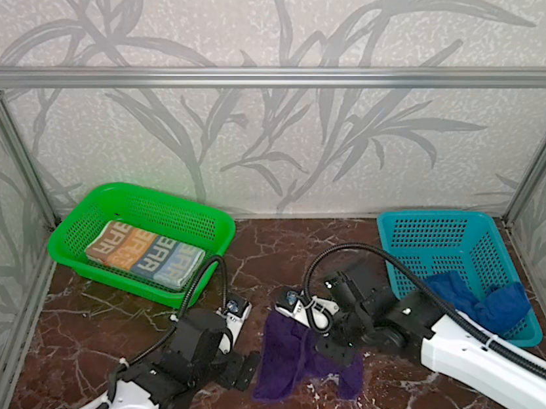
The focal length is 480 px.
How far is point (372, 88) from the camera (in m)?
1.02
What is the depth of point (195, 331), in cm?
64.3
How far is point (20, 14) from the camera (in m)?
0.89
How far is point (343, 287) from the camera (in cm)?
63.5
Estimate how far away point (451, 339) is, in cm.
53.5
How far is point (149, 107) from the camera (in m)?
1.04
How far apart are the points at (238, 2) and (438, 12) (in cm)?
37.1
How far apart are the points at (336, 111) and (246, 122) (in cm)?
19.9
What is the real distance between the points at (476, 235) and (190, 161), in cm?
69.3
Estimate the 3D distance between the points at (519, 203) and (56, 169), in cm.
115.2
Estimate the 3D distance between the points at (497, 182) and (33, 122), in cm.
111.4
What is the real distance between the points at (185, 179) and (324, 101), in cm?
38.6
